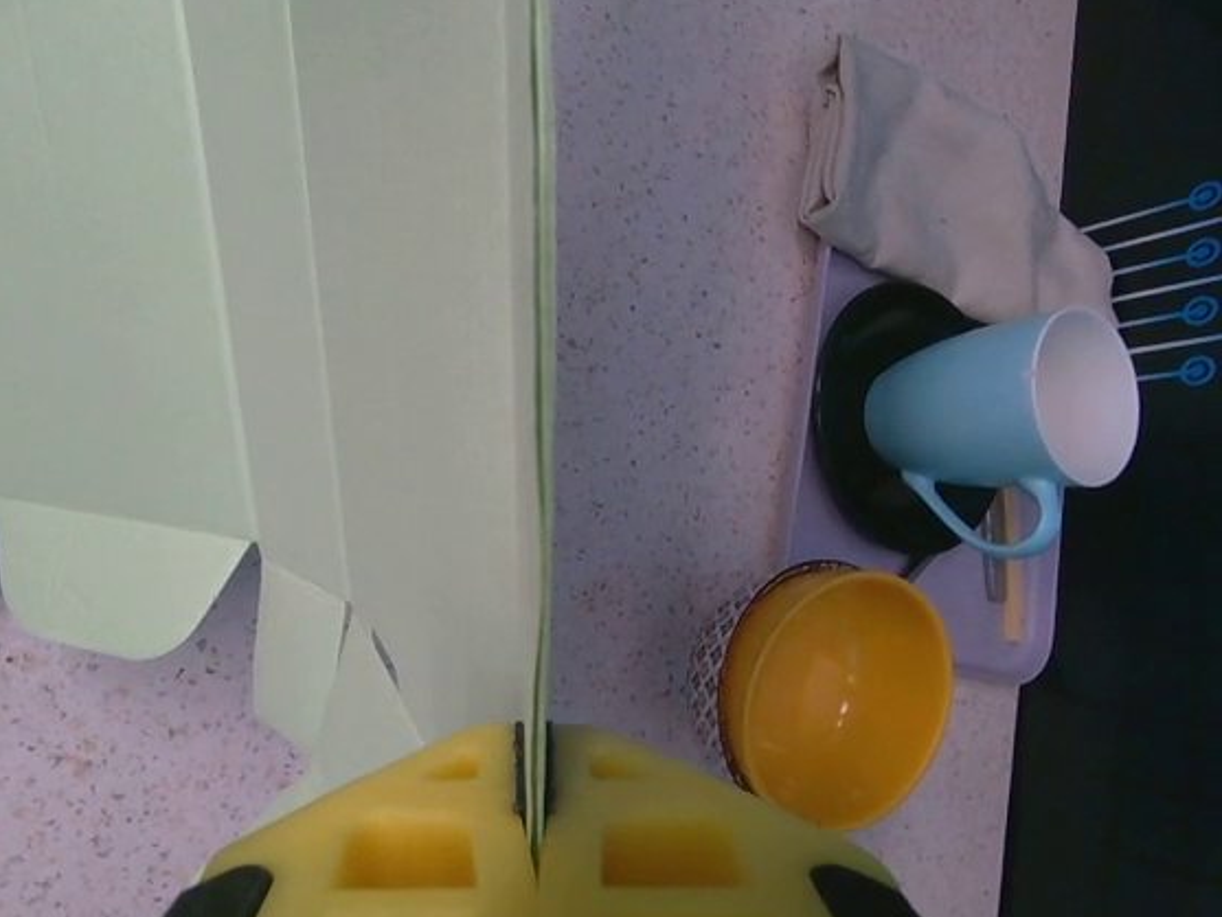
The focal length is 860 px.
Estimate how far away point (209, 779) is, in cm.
31.0
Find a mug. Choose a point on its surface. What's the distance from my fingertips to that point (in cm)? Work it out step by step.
Where the fingertips would meet: pixel (538, 771), depth ≈ 9.3 cm
Mug: pixel (1032, 404), depth ≈ 36.9 cm
Forward = object depth − fingertip depth = 36.9 − 9.3 = 27.6 cm
Right of the fingertips ≈ 21.8 cm
Down from the fingertips ≈ -5.5 cm
Distance = √(forward² + right² + down²) = √(27.6² + 21.8² + (-5.5)²) = 35.6 cm
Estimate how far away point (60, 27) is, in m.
0.204
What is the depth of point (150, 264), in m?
0.221
